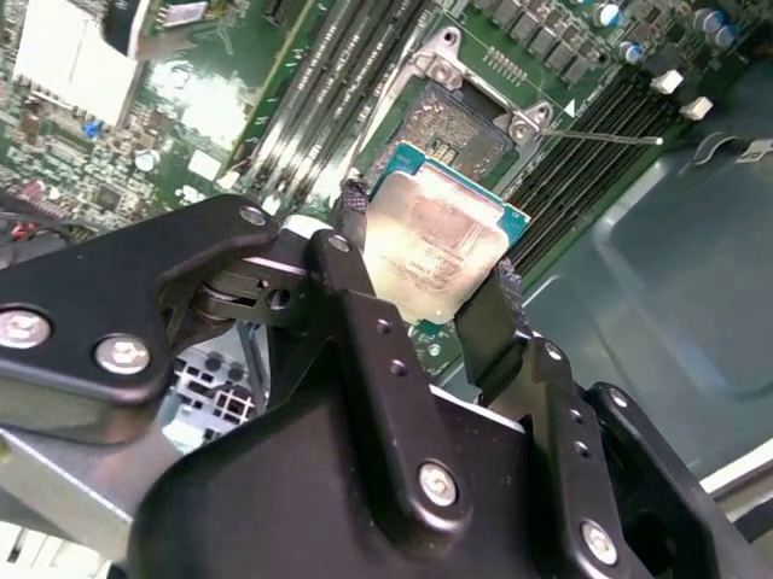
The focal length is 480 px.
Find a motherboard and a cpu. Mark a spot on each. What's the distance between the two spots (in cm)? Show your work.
Motherboard: pixel (224, 115), depth ≈ 22.8 cm
Cpu: pixel (437, 238), depth ≈ 14.1 cm
Gap across the image ≈ 11.4 cm
Depth gap = 22.8 − 14.1 = 8.7 cm
Total distance = √(gap across the image² + depth gap²) = √(11.4² + 8.7²) = 14.3 cm
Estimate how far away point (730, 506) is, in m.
0.142
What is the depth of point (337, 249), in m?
0.110
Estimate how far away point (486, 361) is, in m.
0.133
